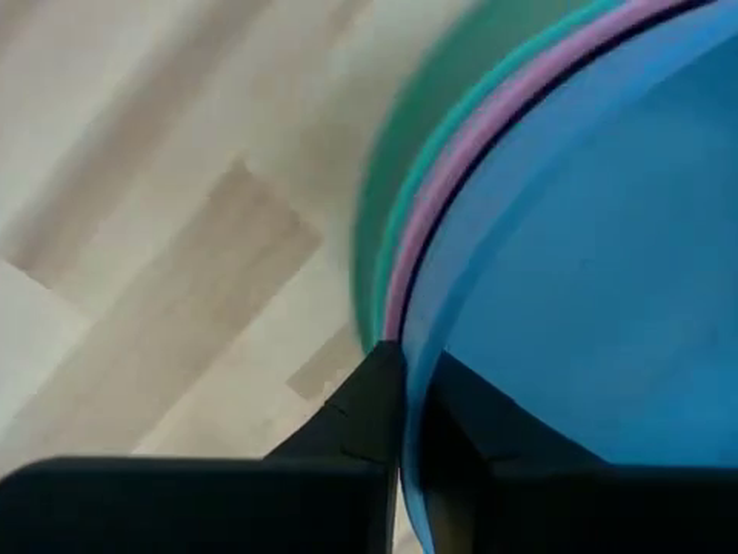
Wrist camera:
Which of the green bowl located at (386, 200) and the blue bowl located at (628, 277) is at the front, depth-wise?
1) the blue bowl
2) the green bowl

1)

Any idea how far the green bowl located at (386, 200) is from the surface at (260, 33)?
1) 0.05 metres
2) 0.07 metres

2)

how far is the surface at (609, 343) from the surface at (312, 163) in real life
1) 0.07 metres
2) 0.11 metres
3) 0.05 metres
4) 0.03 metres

2)

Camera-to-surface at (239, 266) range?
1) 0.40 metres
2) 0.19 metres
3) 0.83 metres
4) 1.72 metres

2)

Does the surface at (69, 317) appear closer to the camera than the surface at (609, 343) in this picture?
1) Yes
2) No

2)

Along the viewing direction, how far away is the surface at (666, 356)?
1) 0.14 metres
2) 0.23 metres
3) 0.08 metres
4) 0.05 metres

1)

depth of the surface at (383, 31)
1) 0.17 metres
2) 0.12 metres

1)

